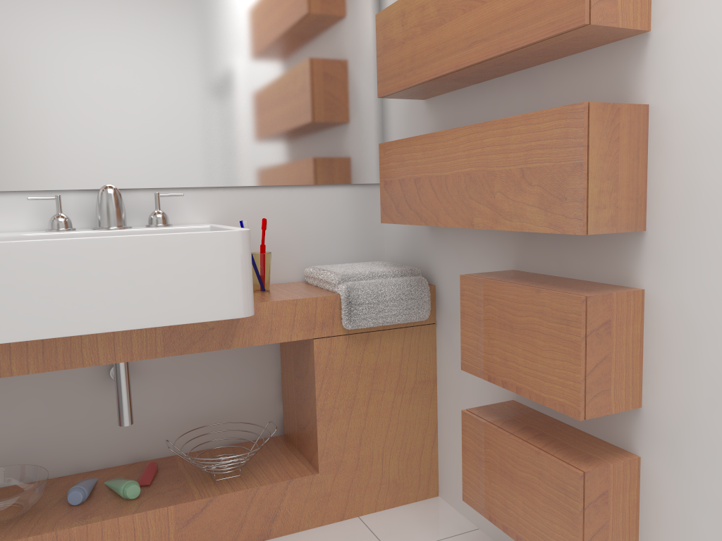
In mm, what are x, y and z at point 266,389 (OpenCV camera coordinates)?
(-329, 412, 2171)

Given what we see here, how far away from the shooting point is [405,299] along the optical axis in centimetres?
191

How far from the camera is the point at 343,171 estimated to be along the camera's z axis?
2202 mm

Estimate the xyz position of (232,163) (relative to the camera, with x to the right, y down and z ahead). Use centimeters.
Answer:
(-42, -35, 204)

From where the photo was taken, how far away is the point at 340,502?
1.93m

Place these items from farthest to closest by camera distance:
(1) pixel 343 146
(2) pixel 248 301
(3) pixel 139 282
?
1. (1) pixel 343 146
2. (2) pixel 248 301
3. (3) pixel 139 282

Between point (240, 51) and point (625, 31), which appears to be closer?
point (625, 31)

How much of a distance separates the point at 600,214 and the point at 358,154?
1176 mm

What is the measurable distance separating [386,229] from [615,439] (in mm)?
1159

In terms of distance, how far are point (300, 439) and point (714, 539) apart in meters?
1.22

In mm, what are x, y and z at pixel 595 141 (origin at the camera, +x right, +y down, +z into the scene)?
(435, -240, 1161)

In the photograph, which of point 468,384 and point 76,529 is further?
point 468,384

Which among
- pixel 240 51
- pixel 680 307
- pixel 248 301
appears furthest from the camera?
pixel 240 51

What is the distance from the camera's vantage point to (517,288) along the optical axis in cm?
136

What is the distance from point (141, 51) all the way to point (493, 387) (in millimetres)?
1443

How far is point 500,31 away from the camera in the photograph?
4.41ft

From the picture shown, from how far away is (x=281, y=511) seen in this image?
6.07ft

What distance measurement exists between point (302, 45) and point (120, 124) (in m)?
0.65

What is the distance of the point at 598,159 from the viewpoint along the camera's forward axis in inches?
46.0

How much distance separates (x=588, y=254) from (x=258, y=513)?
1.18m

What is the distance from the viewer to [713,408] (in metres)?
1.13

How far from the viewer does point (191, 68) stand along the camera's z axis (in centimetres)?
196

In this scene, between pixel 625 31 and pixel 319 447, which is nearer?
pixel 625 31
